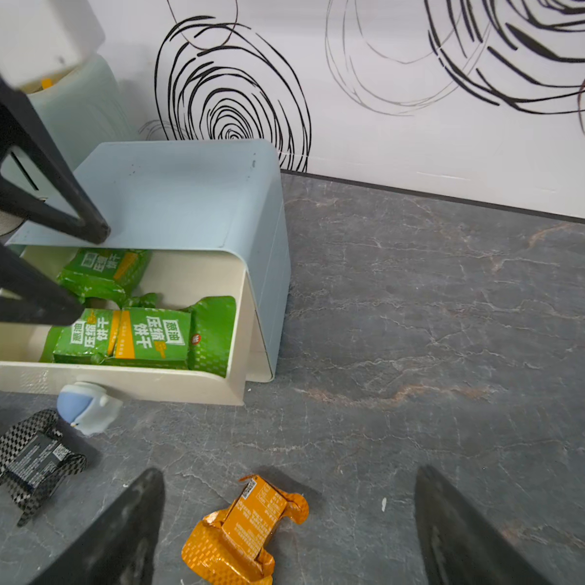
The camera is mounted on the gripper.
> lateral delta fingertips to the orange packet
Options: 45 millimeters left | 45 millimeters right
45 millimeters left
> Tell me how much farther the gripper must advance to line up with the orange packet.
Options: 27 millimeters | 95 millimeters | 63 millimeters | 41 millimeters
63 millimeters
